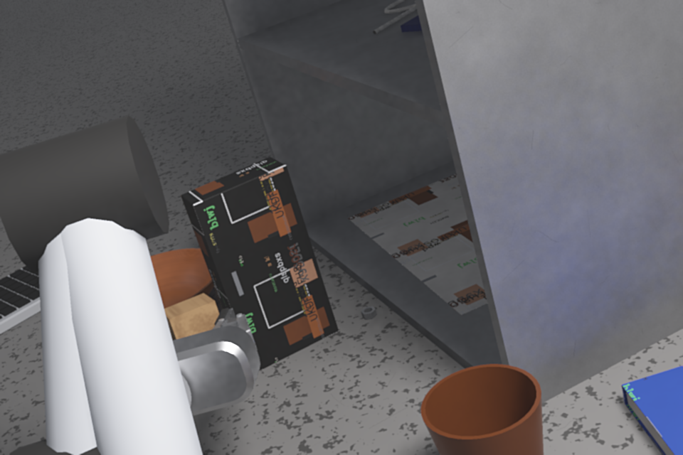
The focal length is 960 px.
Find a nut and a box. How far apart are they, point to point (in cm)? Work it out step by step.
Nut: pixel (368, 313), depth: about 92.1 cm
Box: pixel (262, 258), depth: about 86.3 cm
Gap in the image plane: about 11.1 cm
Depth gap = 92.1 - 86.3 = 5.8 cm
Total distance = sqrt(gap in the image plane^2 + depth gap^2) = sqrt(11.1^2 + 5.8^2) = 12.5 cm
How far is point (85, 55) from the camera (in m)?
2.66
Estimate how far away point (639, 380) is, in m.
0.70
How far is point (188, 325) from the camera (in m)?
0.78
